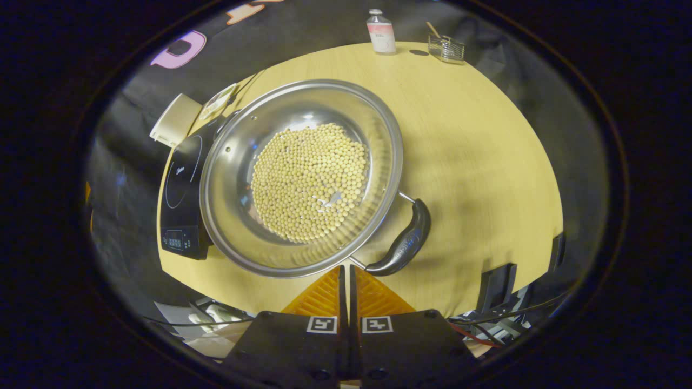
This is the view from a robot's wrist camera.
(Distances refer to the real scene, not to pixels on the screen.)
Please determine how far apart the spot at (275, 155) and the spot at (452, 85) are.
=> They're about 14.9 inches apart.
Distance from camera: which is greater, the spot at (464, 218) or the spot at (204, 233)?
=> the spot at (204, 233)
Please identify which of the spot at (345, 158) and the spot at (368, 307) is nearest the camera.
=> The spot at (368, 307), it seems.
